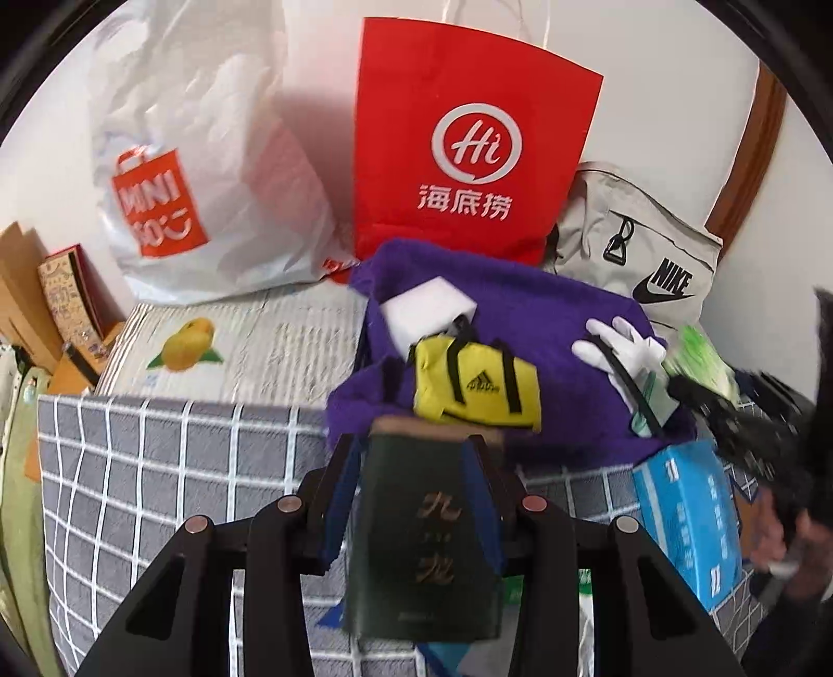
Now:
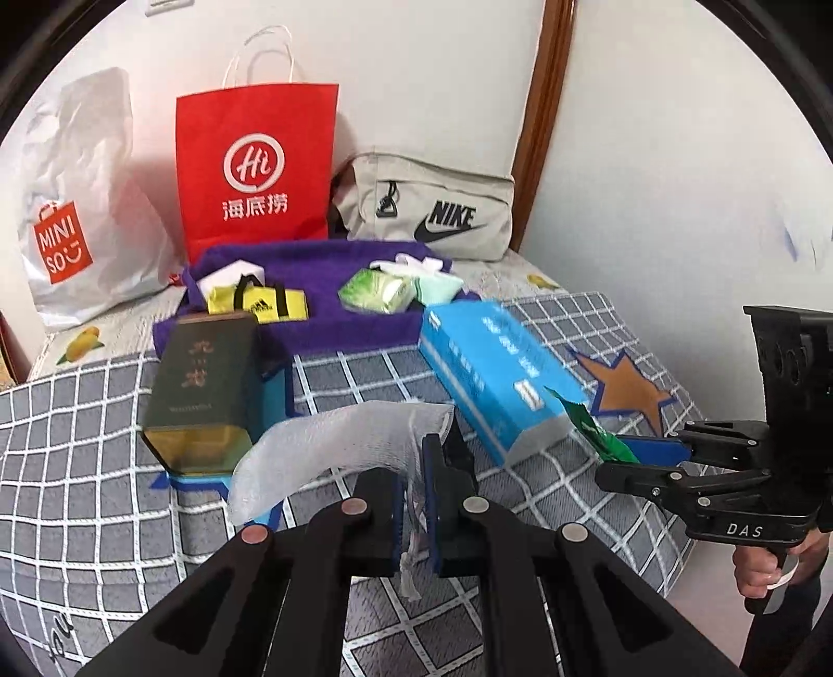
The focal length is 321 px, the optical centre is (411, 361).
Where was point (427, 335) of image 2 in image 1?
[653, 472]
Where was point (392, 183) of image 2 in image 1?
[626, 220]
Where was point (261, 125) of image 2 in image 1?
[497, 95]
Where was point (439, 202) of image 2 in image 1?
[666, 260]
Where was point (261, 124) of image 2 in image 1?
[498, 94]
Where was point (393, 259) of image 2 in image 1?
[610, 318]
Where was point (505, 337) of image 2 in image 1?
[718, 506]
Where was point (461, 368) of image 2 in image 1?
[677, 536]
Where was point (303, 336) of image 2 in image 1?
[539, 454]
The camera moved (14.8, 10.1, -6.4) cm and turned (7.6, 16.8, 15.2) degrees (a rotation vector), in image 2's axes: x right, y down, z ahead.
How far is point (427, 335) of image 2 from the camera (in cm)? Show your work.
Same point in image 1: (653, 472)
Lens distortion: too large to triangulate
Depth ≈ 31.0 cm
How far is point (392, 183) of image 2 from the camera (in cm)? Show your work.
Same point in image 1: (626, 220)
Lens distortion: too large to triangulate
Depth ≈ 45.0 cm
